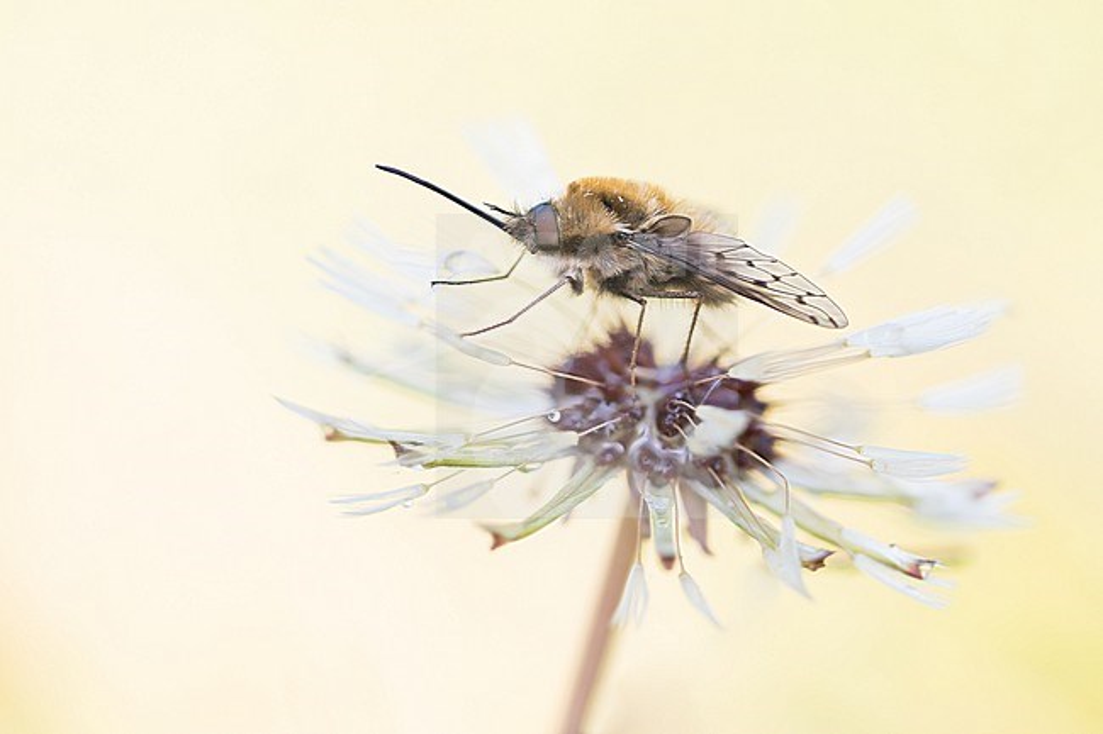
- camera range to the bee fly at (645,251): 9.3 centimeters
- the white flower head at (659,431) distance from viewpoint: 9.5 centimeters
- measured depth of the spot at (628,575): 9.0 centimeters
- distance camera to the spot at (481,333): 10.0 centimeters
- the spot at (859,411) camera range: 10.0 centimeters
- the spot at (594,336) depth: 10.2 centimeters
